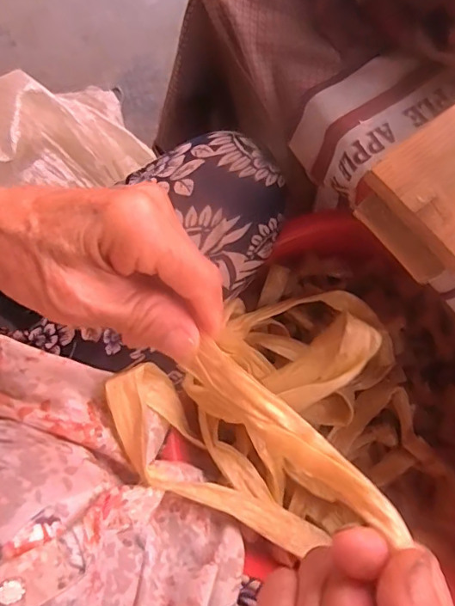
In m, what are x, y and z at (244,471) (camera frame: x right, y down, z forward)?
(0.016, 0.131, 0.400)

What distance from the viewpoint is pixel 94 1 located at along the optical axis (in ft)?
2.52

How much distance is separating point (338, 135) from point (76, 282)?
21.3 cm

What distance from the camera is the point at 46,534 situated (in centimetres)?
26.1

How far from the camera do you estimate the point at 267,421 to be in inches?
7.88

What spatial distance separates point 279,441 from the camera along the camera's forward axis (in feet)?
0.65

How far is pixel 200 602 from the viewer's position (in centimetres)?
34.0

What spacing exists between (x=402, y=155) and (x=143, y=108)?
1.936 feet

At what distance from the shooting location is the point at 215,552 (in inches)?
14.39

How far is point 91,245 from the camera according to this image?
188 mm

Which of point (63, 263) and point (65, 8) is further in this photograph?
point (65, 8)

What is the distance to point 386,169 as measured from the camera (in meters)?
0.27

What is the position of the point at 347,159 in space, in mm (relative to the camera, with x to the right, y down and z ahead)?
(84, -101, 322)

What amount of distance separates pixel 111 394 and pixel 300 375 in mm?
130

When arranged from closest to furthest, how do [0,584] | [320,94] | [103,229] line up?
1. [103,229]
2. [0,584]
3. [320,94]

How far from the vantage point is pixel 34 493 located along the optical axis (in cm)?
27.4

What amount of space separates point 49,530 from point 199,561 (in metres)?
0.14

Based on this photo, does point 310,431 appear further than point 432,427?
No

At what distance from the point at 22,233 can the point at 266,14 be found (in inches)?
9.47

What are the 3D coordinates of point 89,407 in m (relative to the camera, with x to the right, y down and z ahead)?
(-0.093, 0.069, 0.351)

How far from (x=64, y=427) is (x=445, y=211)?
27.1cm

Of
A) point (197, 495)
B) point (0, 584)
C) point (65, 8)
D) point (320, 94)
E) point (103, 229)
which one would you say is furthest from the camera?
point (65, 8)

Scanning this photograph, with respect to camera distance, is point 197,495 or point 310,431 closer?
point 310,431
